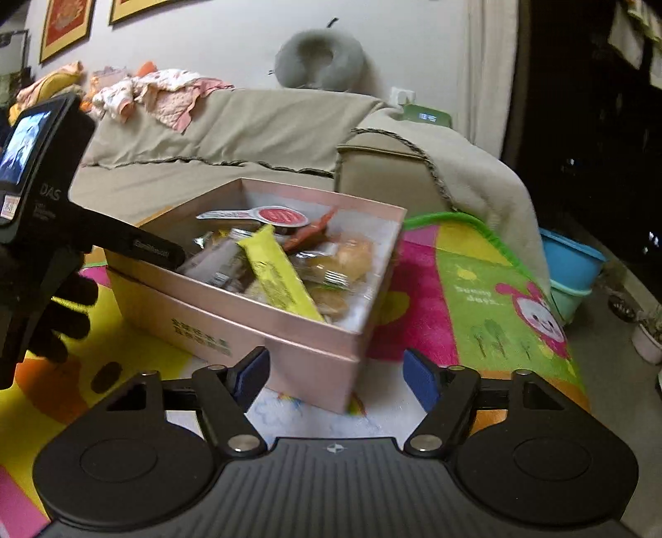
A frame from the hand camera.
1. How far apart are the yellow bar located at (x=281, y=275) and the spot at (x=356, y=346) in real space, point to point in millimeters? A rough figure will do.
79
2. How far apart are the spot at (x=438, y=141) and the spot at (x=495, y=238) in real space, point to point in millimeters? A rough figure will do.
154
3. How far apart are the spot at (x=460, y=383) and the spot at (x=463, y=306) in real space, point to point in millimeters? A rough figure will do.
216
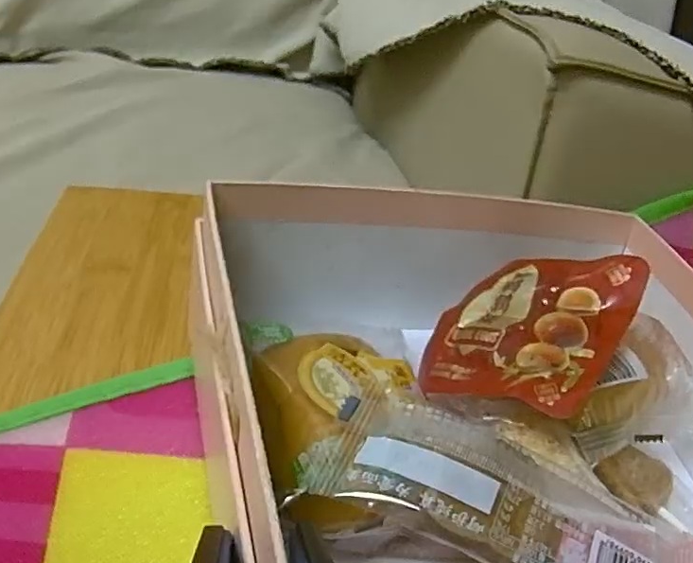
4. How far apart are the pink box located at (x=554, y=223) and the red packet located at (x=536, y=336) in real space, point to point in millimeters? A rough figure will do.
57
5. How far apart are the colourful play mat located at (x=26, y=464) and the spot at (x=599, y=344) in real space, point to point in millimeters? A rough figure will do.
190
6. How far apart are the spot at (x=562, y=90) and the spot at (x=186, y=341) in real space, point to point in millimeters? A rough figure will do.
262
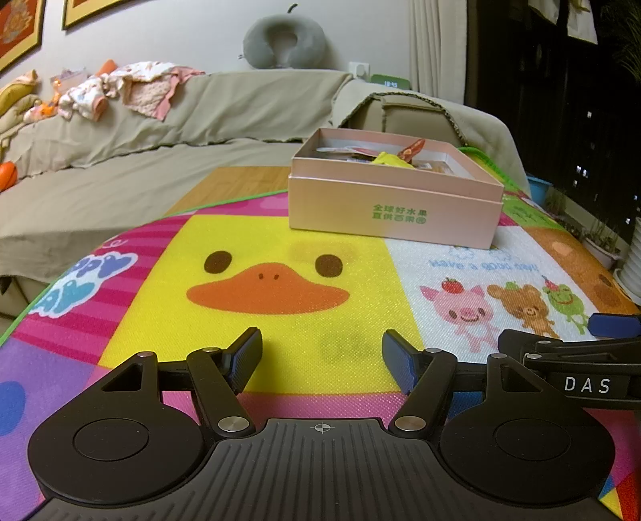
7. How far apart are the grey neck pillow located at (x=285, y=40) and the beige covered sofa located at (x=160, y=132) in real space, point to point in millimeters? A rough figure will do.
588
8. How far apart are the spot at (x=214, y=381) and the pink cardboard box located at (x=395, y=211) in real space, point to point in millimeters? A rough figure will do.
203
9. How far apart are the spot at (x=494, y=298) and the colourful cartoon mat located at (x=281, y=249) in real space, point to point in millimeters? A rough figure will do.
174
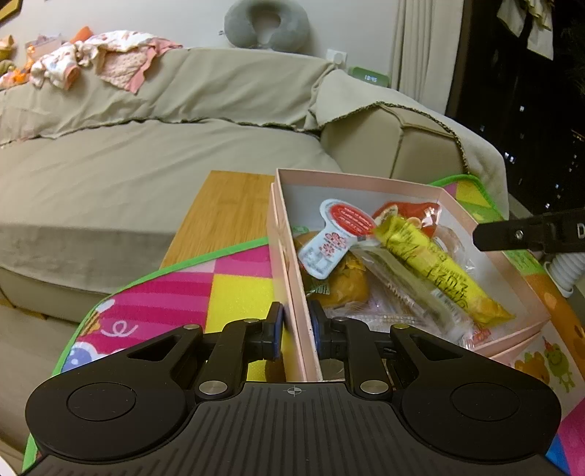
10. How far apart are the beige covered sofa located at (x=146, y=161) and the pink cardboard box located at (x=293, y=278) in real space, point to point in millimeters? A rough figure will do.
533
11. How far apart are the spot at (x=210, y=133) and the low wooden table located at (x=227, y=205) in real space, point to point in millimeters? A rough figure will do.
476
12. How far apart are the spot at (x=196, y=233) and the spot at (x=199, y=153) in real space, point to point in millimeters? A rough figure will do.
384
